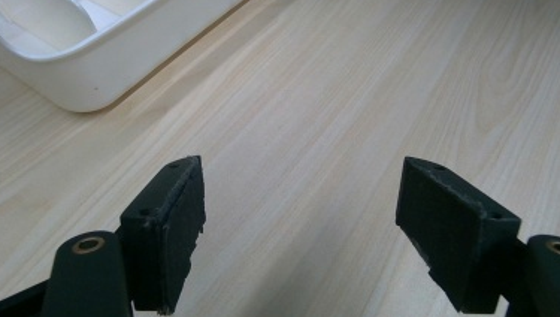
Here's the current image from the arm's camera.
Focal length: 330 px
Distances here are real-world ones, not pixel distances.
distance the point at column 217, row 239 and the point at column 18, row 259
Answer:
93 mm
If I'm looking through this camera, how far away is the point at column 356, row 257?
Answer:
155 mm
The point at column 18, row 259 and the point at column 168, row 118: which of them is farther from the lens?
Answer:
the point at column 168, row 118
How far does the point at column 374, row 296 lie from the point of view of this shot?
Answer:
146 mm
